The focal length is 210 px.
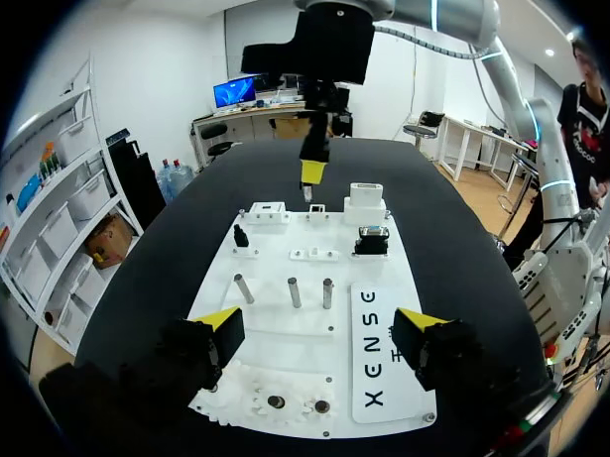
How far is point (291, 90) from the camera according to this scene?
2552 mm

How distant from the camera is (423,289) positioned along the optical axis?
0.670 feet

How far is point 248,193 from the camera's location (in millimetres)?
414

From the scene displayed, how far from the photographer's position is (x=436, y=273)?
0.22 meters

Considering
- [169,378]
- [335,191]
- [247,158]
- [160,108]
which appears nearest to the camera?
[169,378]

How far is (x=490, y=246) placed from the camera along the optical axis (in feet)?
0.79

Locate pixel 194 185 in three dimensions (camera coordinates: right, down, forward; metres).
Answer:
(-0.290, -0.113, 0.488)

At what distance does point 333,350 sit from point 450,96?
2.92m

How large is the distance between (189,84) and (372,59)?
238.6 centimetres

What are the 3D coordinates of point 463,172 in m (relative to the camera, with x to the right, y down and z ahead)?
(2.191, -0.800, 2.222)

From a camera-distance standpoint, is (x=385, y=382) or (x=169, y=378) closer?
(x=169, y=378)

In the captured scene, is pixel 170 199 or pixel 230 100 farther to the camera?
pixel 230 100

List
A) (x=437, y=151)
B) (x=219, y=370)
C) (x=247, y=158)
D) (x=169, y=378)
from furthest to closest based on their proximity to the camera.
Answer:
(x=437, y=151) > (x=247, y=158) > (x=219, y=370) > (x=169, y=378)

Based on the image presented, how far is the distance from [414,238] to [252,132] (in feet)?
9.21

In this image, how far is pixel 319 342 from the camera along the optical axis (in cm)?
16.9

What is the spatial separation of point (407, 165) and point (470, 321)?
0.45 metres

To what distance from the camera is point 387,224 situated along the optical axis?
0.30 m

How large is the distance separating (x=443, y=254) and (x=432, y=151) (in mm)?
2763

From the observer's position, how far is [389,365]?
143 millimetres

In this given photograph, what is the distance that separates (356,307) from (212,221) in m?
0.28

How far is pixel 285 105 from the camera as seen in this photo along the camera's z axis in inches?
86.91

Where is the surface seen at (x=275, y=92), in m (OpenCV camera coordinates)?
(-0.460, -1.981, 2.567)

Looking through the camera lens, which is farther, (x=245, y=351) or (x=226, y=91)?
(x=226, y=91)
